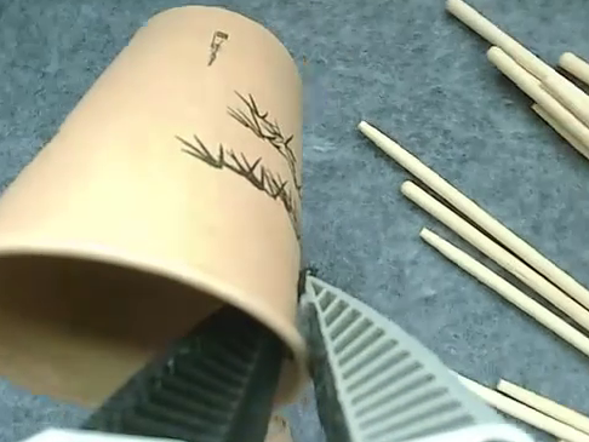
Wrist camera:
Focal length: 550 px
Figure out whether the surface at (470, 329) or the surface at (255, 338) is nearer the camera.
surface at (255, 338)
is the surface at (573, 355) closer than 500 millimetres to the camera
Yep.
Verify: the surface at (423, 371) has smaller depth from the camera than the surface at (344, 212).
Yep.
What's the camera's distance to the surface at (484, 221), in millimetres?
204
What's the camera's distance to the surface at (529, 7), in millimetres?
198
